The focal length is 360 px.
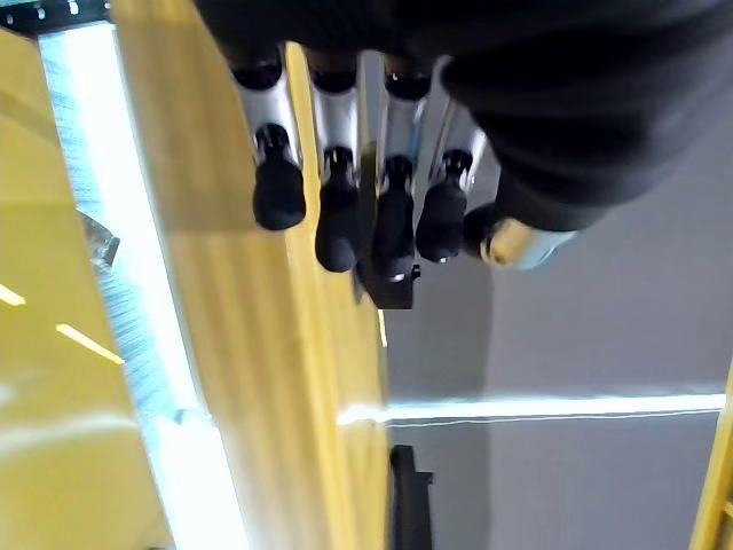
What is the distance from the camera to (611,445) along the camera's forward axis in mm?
846

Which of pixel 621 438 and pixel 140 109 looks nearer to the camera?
pixel 140 109

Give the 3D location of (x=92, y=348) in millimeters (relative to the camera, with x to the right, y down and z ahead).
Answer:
(-158, 30, 200)

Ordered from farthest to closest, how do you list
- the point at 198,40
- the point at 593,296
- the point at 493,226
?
the point at 593,296 → the point at 198,40 → the point at 493,226

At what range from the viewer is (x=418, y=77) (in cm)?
9.5

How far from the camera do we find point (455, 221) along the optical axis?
0.11 meters

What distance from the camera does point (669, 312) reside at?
78.3 cm

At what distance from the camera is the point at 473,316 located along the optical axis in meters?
0.83

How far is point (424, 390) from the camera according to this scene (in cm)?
87.5

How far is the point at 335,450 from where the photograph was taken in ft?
0.52

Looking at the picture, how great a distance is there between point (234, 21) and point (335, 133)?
1.85 inches

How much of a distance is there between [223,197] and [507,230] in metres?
0.11

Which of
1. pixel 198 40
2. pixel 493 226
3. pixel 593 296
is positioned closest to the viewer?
pixel 493 226

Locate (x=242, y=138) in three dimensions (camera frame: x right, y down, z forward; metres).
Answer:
(-0.050, -0.060, 0.135)

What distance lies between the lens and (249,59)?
8.3 centimetres

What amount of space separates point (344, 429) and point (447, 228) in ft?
0.38

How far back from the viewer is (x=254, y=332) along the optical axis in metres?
0.15

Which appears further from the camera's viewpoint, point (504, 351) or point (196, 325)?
point (504, 351)

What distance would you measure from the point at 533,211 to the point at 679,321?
3.139ft

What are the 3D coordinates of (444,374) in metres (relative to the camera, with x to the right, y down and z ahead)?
(0.170, 0.189, 0.862)

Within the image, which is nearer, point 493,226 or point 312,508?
point 493,226

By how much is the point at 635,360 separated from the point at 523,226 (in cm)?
92.8

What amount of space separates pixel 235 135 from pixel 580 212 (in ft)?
0.40
